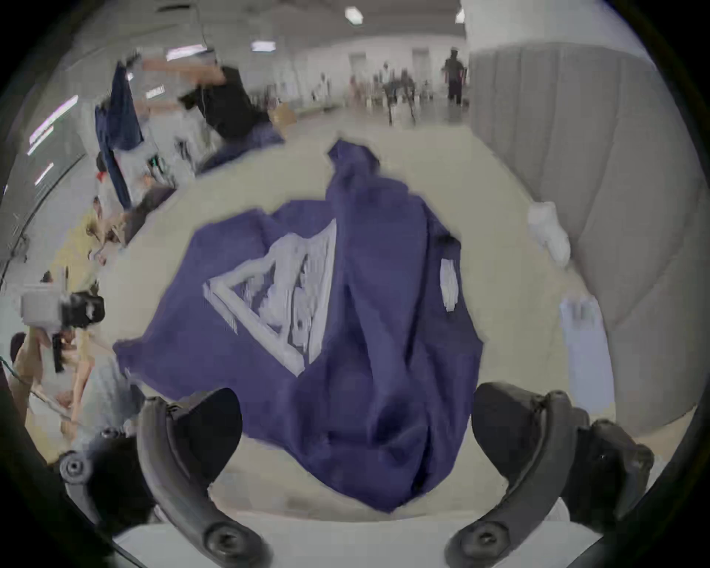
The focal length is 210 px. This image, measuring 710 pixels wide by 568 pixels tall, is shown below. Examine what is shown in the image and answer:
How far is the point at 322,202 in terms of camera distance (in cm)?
41.8

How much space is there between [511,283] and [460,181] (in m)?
0.296

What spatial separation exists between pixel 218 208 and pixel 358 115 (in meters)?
5.250

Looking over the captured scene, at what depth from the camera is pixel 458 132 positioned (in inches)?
26.67

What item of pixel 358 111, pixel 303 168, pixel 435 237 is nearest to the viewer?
pixel 435 237

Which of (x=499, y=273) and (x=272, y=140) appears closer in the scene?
(x=499, y=273)

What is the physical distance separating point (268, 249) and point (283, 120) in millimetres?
7928

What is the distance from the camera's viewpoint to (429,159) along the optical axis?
1.678 ft

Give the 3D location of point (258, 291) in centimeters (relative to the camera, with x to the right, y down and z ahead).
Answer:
(-15.9, 1.2, 32.3)

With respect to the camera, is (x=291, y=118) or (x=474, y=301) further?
(x=291, y=118)

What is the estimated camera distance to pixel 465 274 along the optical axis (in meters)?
0.267

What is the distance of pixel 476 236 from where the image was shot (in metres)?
0.306

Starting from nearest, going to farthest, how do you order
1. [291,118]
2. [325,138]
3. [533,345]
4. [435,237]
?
[533,345] → [435,237] → [325,138] → [291,118]

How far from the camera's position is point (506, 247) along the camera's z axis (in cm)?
28.1

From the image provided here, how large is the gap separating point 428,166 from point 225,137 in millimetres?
1511

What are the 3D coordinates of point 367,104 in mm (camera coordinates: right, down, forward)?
(403, -6111, 5419)

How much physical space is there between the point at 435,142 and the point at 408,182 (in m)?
0.369

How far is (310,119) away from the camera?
5336 millimetres

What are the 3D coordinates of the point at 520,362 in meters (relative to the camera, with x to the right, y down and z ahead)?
(0.193, 0.092, 0.186)

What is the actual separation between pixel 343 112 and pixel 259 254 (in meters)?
6.688

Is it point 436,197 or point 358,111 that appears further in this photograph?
point 358,111

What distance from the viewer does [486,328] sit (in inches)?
8.70

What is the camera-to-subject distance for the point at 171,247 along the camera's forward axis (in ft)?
1.727
